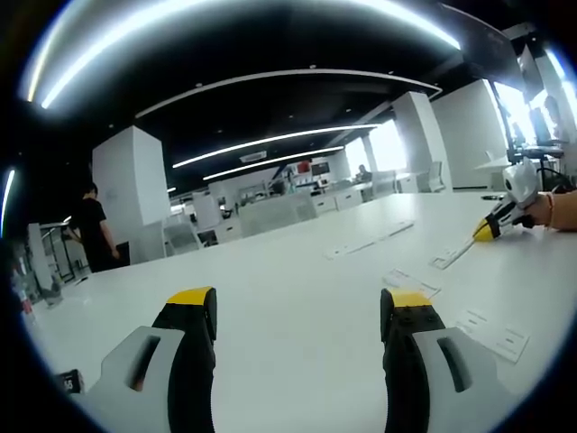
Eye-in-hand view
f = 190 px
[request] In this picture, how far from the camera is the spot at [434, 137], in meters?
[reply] The z-distance from the camera to the spot at [434, 137] is 3.018 meters.
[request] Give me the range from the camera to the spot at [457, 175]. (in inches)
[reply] The camera is separated from the spot at [457, 175] by 127.8 inches.
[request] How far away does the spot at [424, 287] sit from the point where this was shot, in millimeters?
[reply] The range from the camera to the spot at [424, 287] is 230 millimeters.
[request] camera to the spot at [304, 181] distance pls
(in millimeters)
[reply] The estimated depth of the spot at [304, 181] from the camera is 4701 millimeters.
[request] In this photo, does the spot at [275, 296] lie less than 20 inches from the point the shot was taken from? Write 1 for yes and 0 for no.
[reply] 1
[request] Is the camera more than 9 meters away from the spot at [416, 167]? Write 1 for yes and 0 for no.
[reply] 0
